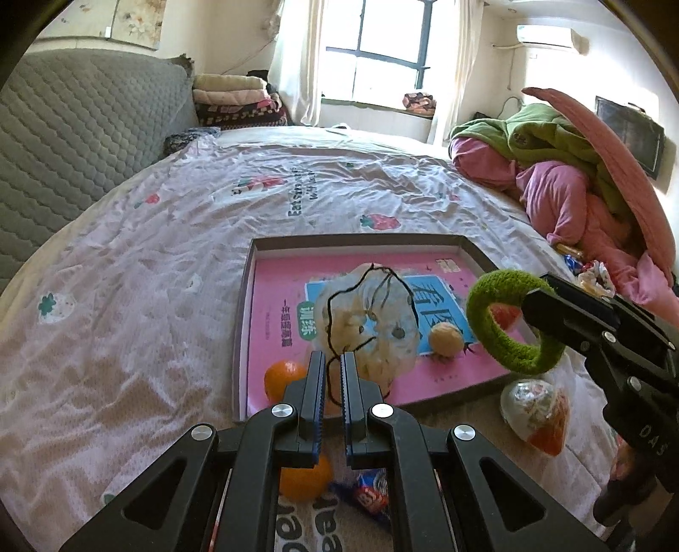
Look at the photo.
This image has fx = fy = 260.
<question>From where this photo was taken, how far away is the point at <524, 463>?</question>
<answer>135 mm</answer>
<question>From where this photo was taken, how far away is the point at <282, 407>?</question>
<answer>81 mm</answer>
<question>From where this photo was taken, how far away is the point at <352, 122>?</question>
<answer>2365 mm</answer>
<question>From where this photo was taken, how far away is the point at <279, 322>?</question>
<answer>246 mm</answer>
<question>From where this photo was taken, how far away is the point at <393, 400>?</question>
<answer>188 mm</answer>
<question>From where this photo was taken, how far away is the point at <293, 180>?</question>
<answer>536 mm</answer>
